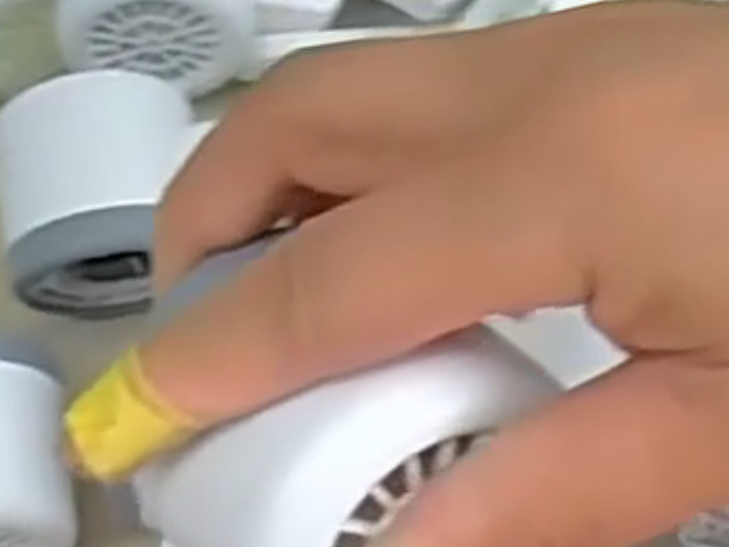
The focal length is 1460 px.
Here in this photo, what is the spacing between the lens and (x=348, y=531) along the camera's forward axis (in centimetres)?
20.0

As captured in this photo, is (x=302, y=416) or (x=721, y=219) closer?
(x=721, y=219)

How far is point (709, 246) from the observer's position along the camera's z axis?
0.578 ft

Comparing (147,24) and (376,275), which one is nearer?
(376,275)

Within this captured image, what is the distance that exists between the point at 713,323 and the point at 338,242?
1.83 inches

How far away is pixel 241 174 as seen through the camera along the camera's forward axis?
0.222 meters

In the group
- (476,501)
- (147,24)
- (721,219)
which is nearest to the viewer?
(721,219)

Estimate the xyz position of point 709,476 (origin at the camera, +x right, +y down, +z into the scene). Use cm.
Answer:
(4.3, 2.6, 19.0)

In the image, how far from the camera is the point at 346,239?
0.188 m

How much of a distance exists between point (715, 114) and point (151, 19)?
265 mm

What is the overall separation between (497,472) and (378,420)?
0.056 ft

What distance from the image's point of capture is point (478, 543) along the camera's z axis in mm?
196

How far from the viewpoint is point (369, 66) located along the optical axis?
0.695ft

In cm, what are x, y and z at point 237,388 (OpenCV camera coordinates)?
(-1.7, 1.6, 19.6)

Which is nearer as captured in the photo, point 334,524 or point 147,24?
point 334,524

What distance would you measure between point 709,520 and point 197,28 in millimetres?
191

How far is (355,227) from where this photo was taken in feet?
0.616

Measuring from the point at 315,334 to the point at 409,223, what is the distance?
19mm

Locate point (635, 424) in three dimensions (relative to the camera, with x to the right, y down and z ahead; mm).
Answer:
(34, 19, 190)

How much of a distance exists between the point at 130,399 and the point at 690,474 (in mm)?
74

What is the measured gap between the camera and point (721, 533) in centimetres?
37.7

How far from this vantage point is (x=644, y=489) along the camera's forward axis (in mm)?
191

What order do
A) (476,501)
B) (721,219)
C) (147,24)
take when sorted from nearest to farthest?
1. (721,219)
2. (476,501)
3. (147,24)
